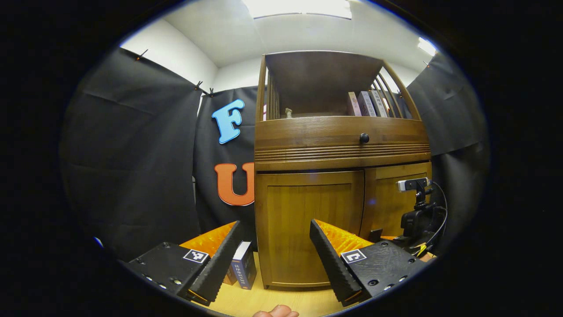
> Depth of the point at 360,187 from the viewer in cm? Answer in a sentence.
The distance between the lens and the point at 360,187 is 29.4 cm.
> Please tell me the depth of the point at 232,74 as seen from the camera. Report lengths in cm. Answer in a sentence.
As far as I can tell, the point at 232,74 is 150.5 cm from the camera.
> What's the as-the-crow-flies distance from the point at 291,203 to the point at 232,74 in cm? Answer in a sentence.
The distance from the point at 291,203 to the point at 232,74 is 198.6 cm.
> Camera-to-point at 290,72 range in cm? Answer in a sentence.
The photo places the point at 290,72 at a depth of 59.0 cm.
> Report the point-to-point distance between the point at 182,142 and the point at 221,237. Report lengths in cm. Answer in a sentence.
The actual distance between the point at 182,142 and the point at 221,237 is close to 88.9 cm.
> distance camera the point at 182,142
Report lengths in cm. Answer in a sentence.
The point at 182,142 is at a depth of 74.4 cm.
> how much deeper in the frame is the point at 291,203 than the point at 221,237
Report lengths in cm. Answer in a sentence.
From the viewpoint, the point at 291,203 is farther than the point at 221,237 by approximately 21.5 cm.
> Tell me the distance between the camera and the point at 249,232. Report lengths in cm. Answer in a sentence.
The distance between the camera and the point at 249,232 comes out to 74.2 cm.
